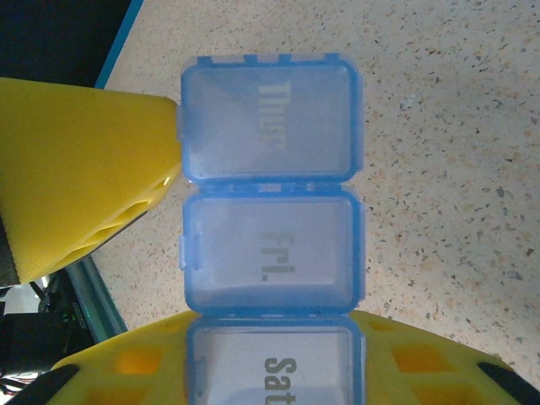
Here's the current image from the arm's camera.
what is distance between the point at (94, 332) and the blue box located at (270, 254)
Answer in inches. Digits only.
14.4
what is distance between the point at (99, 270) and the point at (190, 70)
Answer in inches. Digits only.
14.7
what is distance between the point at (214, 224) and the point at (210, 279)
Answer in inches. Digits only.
0.5
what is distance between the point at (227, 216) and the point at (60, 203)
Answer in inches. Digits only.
1.7
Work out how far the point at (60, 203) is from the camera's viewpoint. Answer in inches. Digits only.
3.1
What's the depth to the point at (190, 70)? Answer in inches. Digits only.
2.8
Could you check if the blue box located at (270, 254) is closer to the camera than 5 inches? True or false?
True
